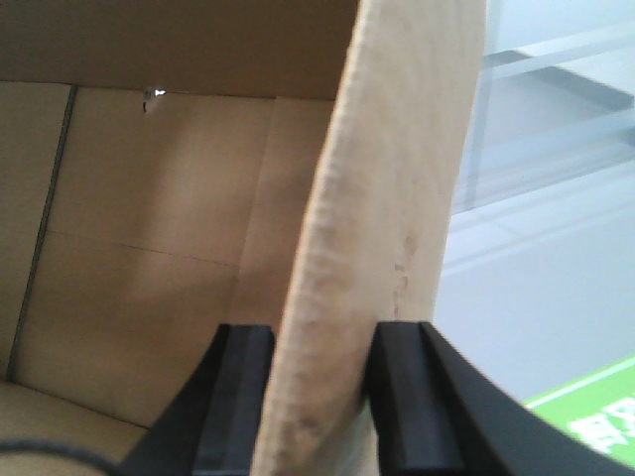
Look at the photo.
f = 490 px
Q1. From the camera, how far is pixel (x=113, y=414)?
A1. approx. 36.6 cm

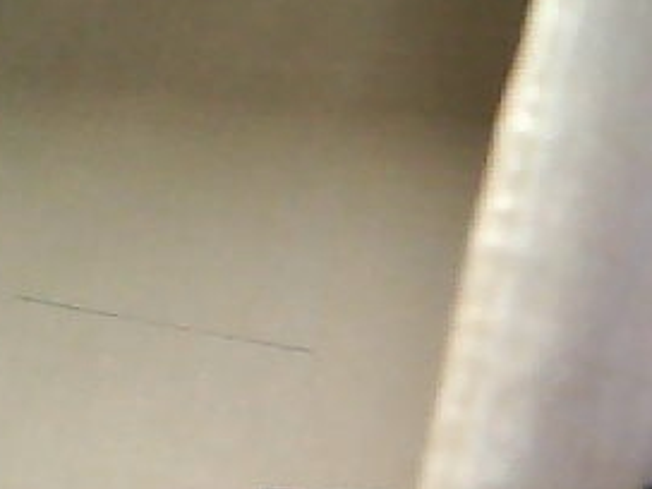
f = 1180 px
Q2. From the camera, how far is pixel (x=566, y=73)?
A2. approx. 8.2 cm

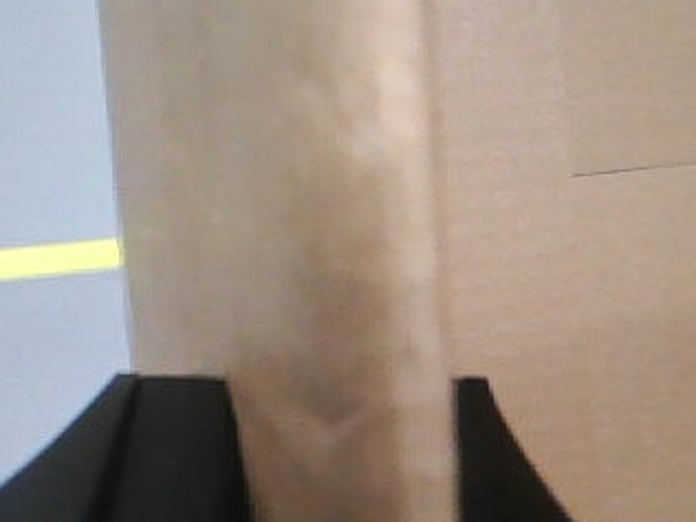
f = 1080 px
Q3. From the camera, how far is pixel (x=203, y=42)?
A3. approx. 11.3 cm

